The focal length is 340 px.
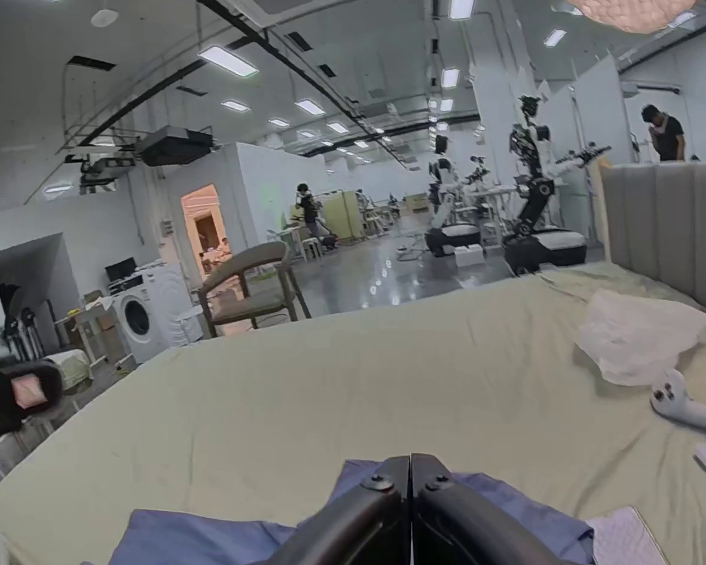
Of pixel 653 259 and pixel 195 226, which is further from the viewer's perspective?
pixel 195 226

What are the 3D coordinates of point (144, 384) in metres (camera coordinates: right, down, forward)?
(-0.788, 0.349, 1.094)

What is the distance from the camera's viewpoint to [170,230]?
794.8 cm

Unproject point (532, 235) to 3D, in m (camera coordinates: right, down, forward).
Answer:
(1.445, -0.406, 2.485)

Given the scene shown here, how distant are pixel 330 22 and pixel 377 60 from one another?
76.17 inches

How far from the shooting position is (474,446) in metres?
0.431

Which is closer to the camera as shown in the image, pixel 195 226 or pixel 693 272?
pixel 693 272

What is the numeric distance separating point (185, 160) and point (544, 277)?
27.869ft

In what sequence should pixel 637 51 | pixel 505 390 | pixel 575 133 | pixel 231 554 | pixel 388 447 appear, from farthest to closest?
pixel 637 51
pixel 575 133
pixel 505 390
pixel 388 447
pixel 231 554

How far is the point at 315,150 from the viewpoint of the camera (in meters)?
8.373

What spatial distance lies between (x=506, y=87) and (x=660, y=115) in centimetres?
325.5

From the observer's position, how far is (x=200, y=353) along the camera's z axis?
126.5 centimetres

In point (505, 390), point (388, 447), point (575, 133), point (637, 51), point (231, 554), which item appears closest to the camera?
point (231, 554)

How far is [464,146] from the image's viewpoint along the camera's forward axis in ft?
24.682

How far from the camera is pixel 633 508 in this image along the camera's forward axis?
226 millimetres

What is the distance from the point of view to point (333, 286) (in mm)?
4428

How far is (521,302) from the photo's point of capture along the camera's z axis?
89.9 cm

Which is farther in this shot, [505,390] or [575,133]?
[575,133]

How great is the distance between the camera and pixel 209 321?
2.059 m

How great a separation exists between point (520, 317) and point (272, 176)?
827.9cm

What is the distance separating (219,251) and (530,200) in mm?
7364

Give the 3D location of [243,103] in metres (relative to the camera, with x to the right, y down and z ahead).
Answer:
(-2.850, -4.402, 7.579)

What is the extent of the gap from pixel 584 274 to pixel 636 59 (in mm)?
9410
